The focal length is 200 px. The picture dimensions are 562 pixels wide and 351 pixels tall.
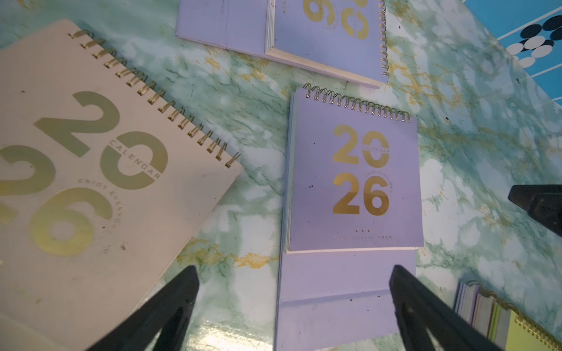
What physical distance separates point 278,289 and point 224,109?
0.155 meters

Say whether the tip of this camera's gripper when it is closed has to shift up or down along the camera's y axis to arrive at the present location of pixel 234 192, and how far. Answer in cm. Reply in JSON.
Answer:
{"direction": "up", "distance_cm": 2.8}

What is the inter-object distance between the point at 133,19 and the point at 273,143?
0.487ft

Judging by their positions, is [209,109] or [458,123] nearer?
[209,109]

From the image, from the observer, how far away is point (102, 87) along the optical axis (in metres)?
0.138

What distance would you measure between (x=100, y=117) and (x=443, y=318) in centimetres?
20.9

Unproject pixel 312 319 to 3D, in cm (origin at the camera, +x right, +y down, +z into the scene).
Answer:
(2.0, 13.0, 17.6)

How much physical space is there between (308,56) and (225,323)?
0.768ft

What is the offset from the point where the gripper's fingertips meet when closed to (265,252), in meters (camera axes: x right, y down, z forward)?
(-0.022, 0.021, 0.076)

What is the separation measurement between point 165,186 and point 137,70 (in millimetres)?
90

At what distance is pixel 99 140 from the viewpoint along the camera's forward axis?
0.133 metres

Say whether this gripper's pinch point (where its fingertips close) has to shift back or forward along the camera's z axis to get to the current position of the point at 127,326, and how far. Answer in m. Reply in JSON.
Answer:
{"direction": "back", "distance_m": 0.035}

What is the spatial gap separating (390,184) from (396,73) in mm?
138

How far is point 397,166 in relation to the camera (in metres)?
0.220

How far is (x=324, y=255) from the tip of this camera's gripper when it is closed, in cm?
10.3

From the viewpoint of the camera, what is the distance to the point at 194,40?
6.79 inches

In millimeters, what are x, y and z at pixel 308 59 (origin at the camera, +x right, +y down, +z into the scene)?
(18, -99, 196)

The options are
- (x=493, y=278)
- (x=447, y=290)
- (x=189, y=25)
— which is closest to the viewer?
(x=189, y=25)

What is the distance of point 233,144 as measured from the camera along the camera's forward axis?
0.173 m

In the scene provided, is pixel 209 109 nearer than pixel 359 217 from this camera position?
Yes

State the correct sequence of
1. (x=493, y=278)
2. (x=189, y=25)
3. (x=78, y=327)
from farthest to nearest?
(x=493, y=278) > (x=189, y=25) > (x=78, y=327)

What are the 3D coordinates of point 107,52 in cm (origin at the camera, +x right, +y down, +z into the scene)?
(-13.3, -7.6, 14.2)

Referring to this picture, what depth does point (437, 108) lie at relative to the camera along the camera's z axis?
26.9 centimetres

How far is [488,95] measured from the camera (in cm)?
31.8

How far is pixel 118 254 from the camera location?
129mm

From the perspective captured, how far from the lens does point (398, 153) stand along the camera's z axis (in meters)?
0.224
